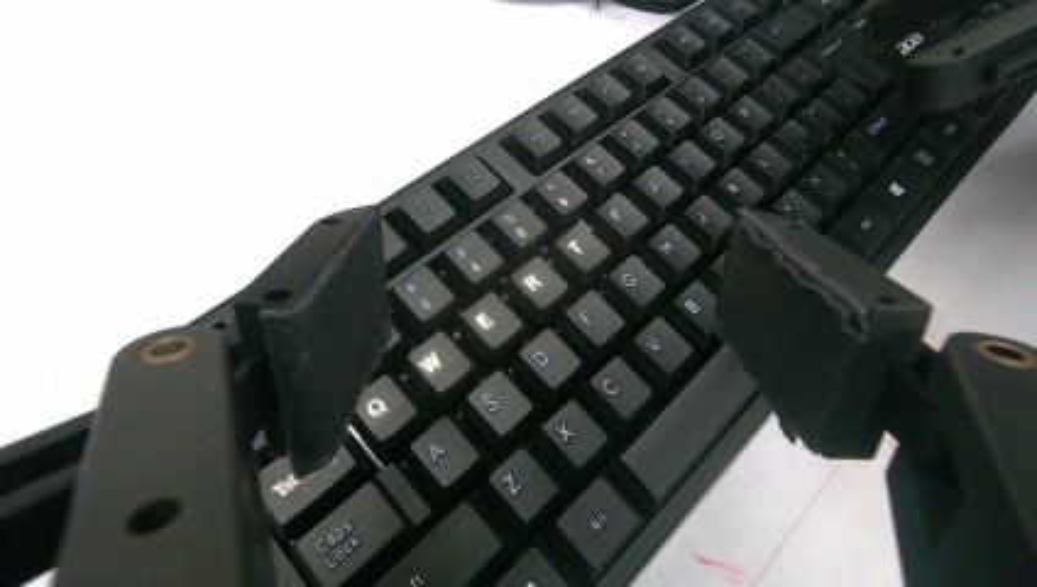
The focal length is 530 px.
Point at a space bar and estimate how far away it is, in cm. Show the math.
Location: (678, 439)
Endpoints: (665, 411), (707, 448)
Size in the image = √((707 − 665)² + (448 − 411)²) = 56 px
Real size ≈ 1.5 cm
Depth = focal length × real size ÷ size in the image = 530 × 1.5 ÷ 56 = 14.2 cm
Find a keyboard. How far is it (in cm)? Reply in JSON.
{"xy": [563, 409], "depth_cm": 14.2}
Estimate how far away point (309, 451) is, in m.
0.081
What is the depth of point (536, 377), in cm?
14.5
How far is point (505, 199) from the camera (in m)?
0.176
